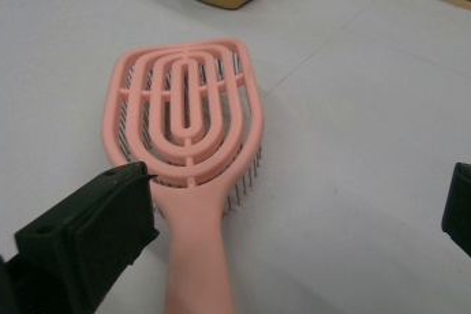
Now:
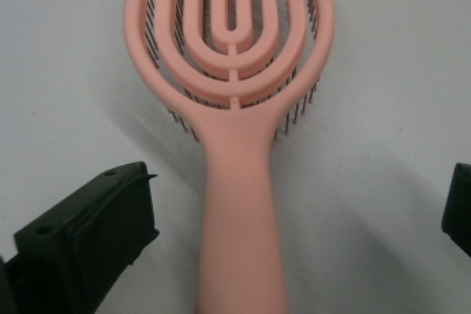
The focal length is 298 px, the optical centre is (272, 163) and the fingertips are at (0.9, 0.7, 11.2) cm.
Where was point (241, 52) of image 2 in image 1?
[195, 143]
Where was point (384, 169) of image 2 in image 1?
[325, 224]
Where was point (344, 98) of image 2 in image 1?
[287, 170]
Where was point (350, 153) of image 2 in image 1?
[295, 214]
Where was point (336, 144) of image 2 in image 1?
[282, 207]
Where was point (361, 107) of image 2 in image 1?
[301, 175]
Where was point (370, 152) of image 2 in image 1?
[312, 211]
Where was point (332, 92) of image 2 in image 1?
[276, 165]
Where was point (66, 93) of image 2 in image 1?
[49, 189]
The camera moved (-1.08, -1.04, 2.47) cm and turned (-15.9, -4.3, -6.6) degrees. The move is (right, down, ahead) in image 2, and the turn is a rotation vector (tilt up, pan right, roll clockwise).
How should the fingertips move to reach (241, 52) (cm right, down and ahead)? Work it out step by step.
In image 1: (195, 143)
Lens distortion: small
Corrected for the turn = (195, 143) rotated by (15.9, 4.3, 6.6) degrees = (222, 49)
Disparity in x = 222 − 241 = -19 px
Pixels from centre = 222 − 272 = -50 px
Depth = (focal length × move right − pixels from centre × move ahead) / disparity = (298 × (-1.08) − (-50) × 2.47) / (-19) = (-321.84 − (-123.5)) / (-19) = -198.34 / (-19) = 10.4 cm
Right of the camera = (x − centre x) × depth / focal length = (241 − 272) × 10.4 / 298 = -1.1 cm
Down from the camera = (y − centre y) × depth / focal length = (52 − 163) × 10.4 / 298 = -3.9 cm
Offset = (right, down, depth) − fingertips = (-1.1, -3.9, 10.4) − (0.9, 0.7, 11.2) = (-2.0, -4.6, -0.8) cm
Would the fingertips close on that exact spot? no
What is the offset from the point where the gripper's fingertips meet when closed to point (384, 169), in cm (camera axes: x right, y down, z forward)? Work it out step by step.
In image 1: (325, 224)
Lens distortion: small
Corrected for the turn = (325, 224) rotated by (15.9, 4.3, 6.6) degrees = (345, 148)
Disparity in x = 345 − 384 = -39 px
Pixels from centre = 345 − 272 = 73 px
Depth = (focal length × move right − pixels from centre × move ahead) / disparity = (298 × (-1.08) − 73 × 2.47) / (-39) = (-321.84 − 180.31) / (-39) = -502.15 / (-39) = 12.9 cm
Right of the camera = (x − centre x) × depth / focal length = (384 − 272) × 12.9 / 298 = 4.8 cm
Down from the camera = (y − centre y) × depth / focal length = (169 − 163) × 12.9 / 298 = 0.3 cm
Offset = (right, down, depth) − fingertips = (4.8, 0.3, 12.9) − (0.9, 0.7, 11.2) = (3.9, -0.4, 1.7) cm
Would the fingertips close on that exact spot? no
